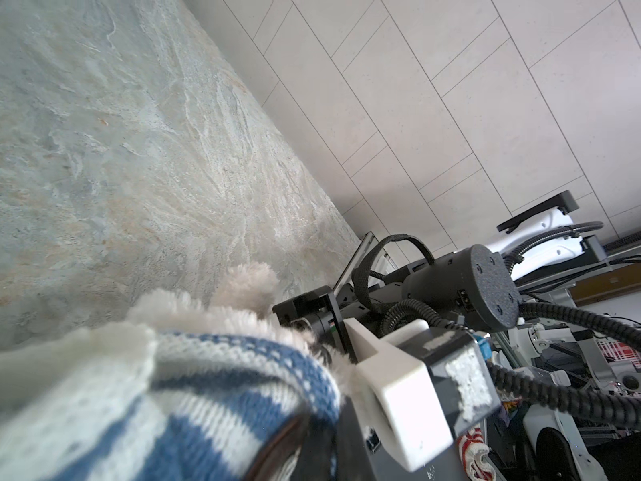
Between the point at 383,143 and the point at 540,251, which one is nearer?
the point at 540,251

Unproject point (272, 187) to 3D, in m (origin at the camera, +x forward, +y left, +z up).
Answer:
(0.552, 0.096, 0.097)

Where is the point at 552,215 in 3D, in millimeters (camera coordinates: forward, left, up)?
(314, -282, 27)

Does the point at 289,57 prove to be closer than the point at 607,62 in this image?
No

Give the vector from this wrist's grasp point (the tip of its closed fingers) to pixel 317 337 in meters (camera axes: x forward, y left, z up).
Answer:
(0.067, 0.005, 0.001)

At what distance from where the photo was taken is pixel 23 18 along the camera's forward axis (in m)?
0.380

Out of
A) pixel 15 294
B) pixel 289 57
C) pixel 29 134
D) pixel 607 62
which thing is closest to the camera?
pixel 15 294

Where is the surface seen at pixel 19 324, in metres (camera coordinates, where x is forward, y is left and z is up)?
(0.249, 0.270, -0.071)

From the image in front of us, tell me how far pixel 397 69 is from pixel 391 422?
62.4 centimetres

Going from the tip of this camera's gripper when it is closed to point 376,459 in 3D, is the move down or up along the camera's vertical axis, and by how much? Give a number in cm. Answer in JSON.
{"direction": "down", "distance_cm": 28.7}

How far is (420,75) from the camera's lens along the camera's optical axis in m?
0.551

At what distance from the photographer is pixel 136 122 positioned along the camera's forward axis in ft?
1.369

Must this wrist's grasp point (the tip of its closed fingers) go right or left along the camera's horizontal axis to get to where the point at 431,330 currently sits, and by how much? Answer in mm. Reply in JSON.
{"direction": "right", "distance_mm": 48}

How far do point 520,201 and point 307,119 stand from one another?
52.0cm

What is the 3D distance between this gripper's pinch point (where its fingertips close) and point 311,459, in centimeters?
3.0

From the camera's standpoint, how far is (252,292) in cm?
20.4

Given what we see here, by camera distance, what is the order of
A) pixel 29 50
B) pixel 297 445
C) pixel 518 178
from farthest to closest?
1. pixel 518 178
2. pixel 29 50
3. pixel 297 445

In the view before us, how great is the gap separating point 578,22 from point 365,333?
61.1cm

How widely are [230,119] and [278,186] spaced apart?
0.152m

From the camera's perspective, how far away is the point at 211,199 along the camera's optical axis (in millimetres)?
444

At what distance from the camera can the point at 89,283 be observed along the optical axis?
295mm

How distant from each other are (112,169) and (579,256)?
600 millimetres

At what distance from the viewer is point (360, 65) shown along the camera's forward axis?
1.931ft

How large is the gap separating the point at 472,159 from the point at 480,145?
28 mm

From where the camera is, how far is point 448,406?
0.093 meters

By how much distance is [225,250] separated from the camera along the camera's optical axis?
16.49 inches
